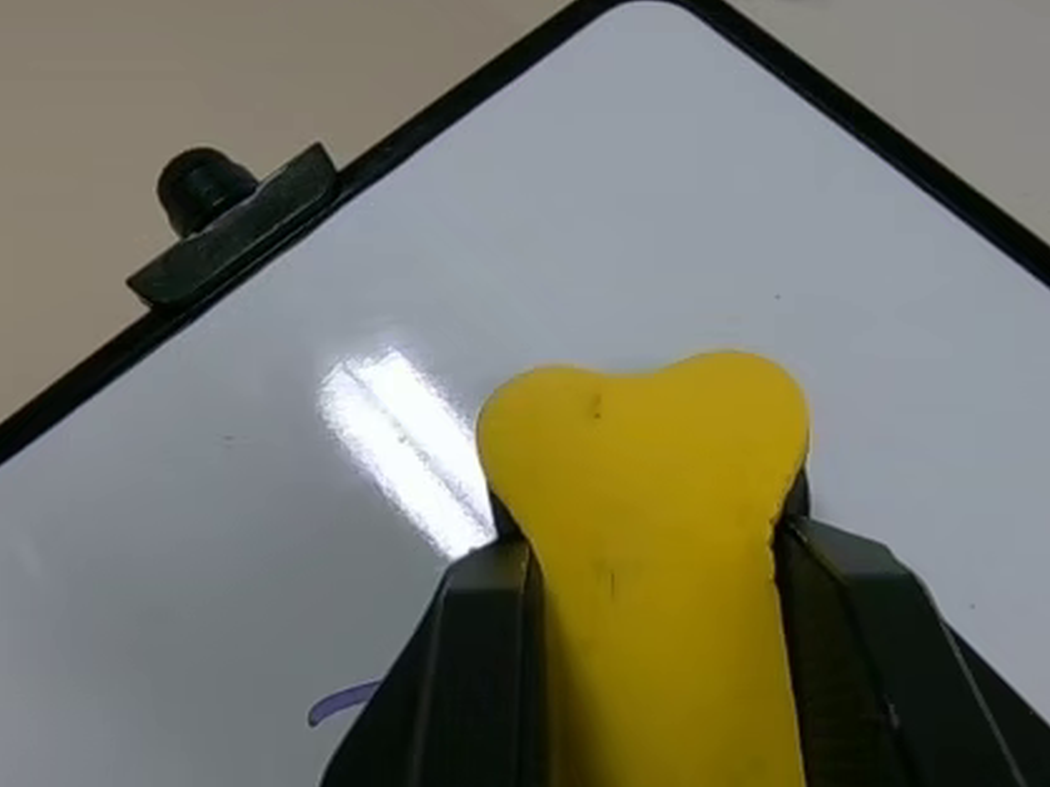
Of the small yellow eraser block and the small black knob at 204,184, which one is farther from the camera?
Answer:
The small black knob.
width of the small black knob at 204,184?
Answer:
1.2 centimeters.
